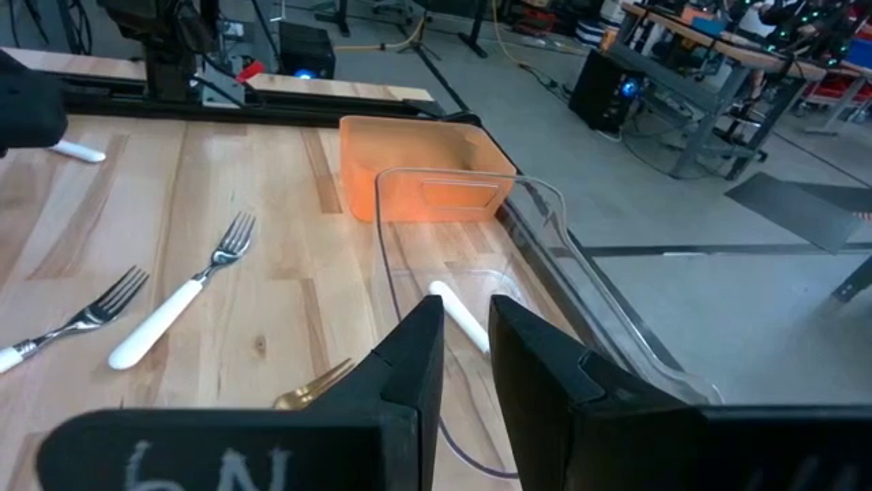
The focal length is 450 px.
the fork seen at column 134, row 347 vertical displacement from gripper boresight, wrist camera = down 4.5 inches
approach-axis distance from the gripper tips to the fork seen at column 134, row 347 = 6.2 inches
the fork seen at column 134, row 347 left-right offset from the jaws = left 8.4 inches
